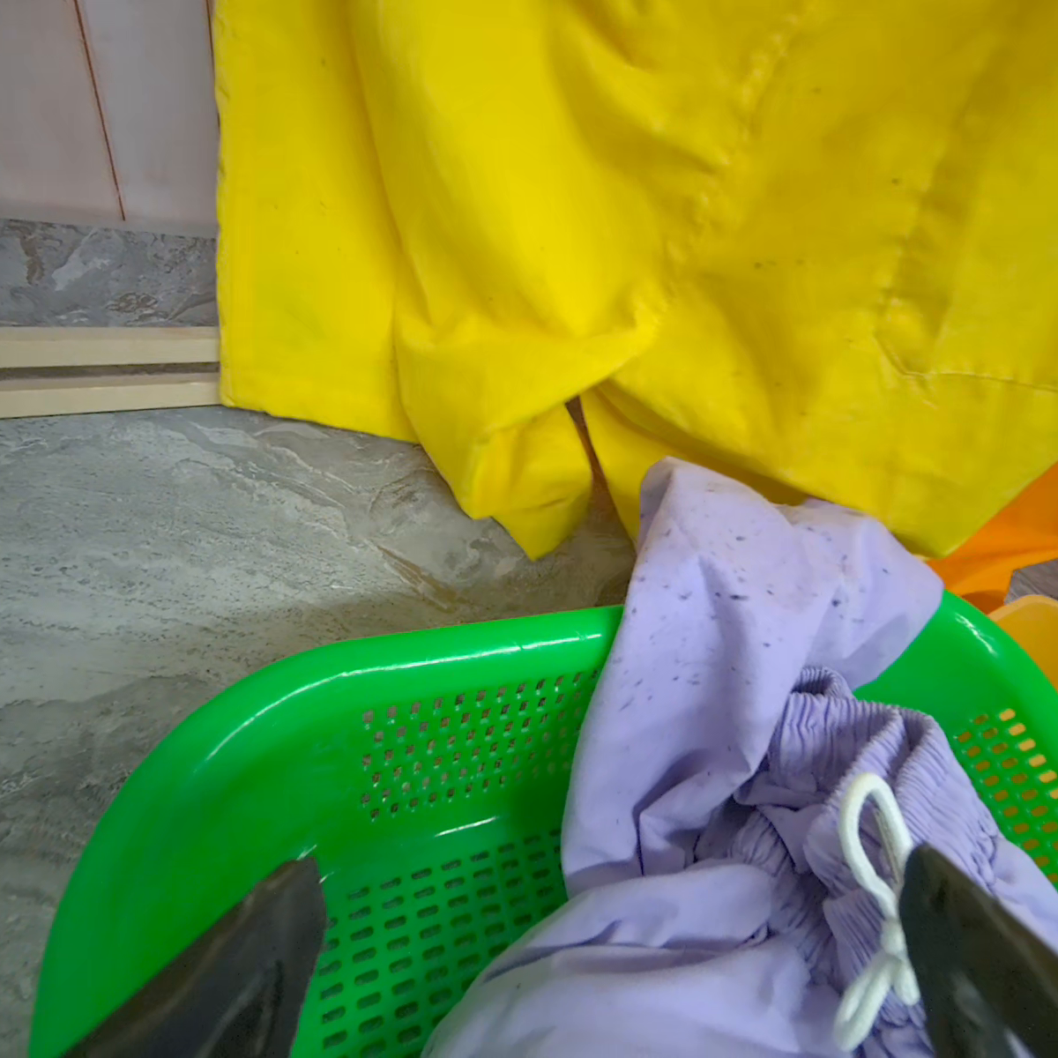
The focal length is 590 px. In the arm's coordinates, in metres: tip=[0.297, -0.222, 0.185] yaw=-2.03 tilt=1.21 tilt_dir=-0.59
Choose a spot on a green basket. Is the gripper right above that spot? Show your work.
Green basket: at (385, 755)
Where the gripper would land: (468, 985)
Gap right in the image ≈ -0.041 m
Gap up in the image ≈ 0.058 m
Image right, in the arm's axes = (cos(yaw), sin(yaw)) = (cos(-2.03), sin(-2.03)) = (-0.443, -0.896)
Image up, in the arm's axes = (-sin(yaw), cos(yaw)) = (0.896, -0.443)
Move = gap right * image right + gap up * image up = -0.041 * (-0.443, -0.896) + 0.058 * (0.896, -0.443) = (0.070, 0.011) m
New position = tip + move = (0.297, -0.222) + (0.070, 0.011) = (0.367, -0.211) m
Distance to move = sqrt(0.070^2 + 0.011^2) = 0.071 m
Lined up (within 0.02 m)? 0.071 >= 0.02, so no
